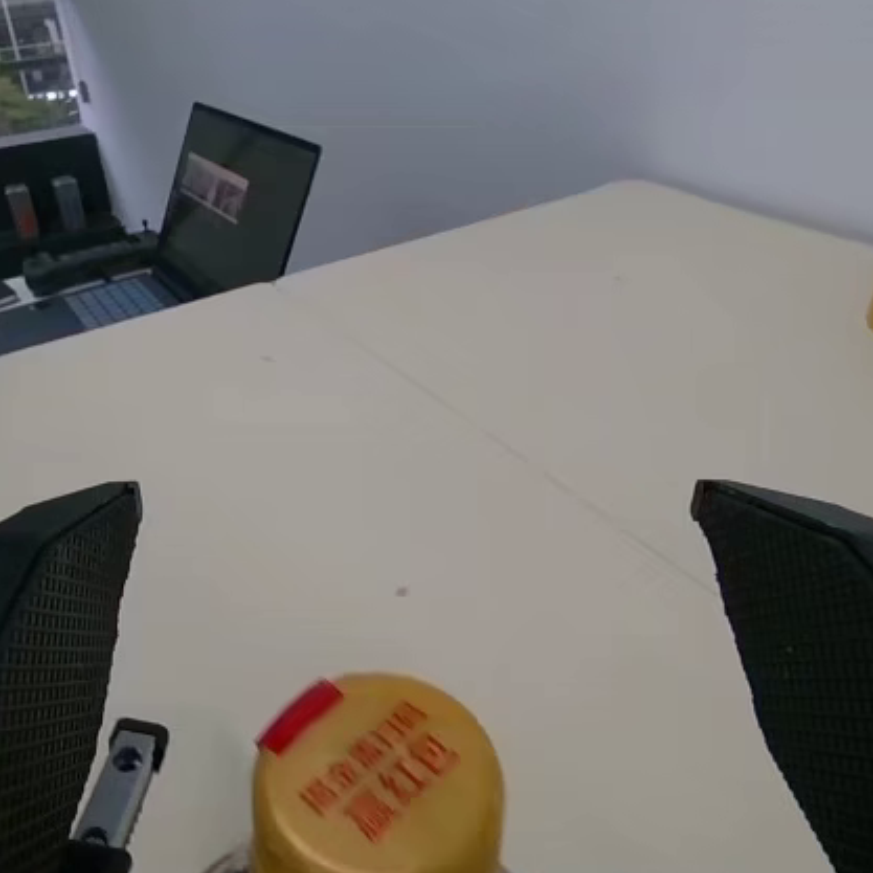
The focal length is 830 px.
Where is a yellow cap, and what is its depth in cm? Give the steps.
Location: (377, 773)
Opposite edges: (254, 802), (503, 802)
Size in pixels = 503 - 254 = 249 px
Actual size ≈ 2.9 cm
Distance from the camera = focal length × actual size / size in pixels = 830 × 2.9 / 249 = 9.7 cm
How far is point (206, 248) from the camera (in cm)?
96.2
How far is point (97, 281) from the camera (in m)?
1.053
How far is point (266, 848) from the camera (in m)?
0.092
